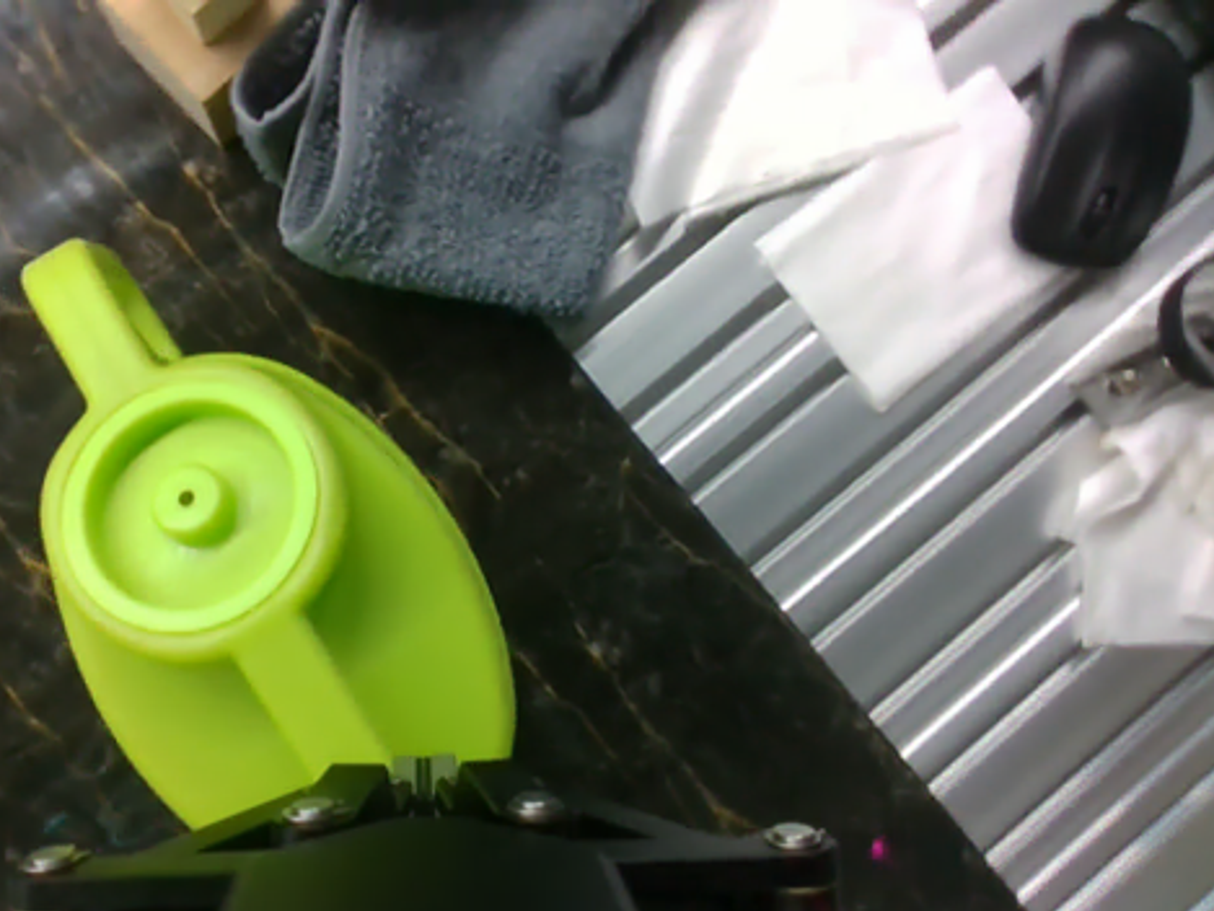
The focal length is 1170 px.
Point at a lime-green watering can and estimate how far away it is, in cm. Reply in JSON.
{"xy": [278, 609], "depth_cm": 29.7}
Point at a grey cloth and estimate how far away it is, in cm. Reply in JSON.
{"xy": [441, 115], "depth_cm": 43.1}
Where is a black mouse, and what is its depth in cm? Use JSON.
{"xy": [1106, 141], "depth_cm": 47.2}
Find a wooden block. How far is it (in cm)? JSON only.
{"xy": [192, 68], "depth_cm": 41.2}
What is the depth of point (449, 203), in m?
0.43
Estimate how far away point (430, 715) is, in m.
0.33
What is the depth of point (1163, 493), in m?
0.49
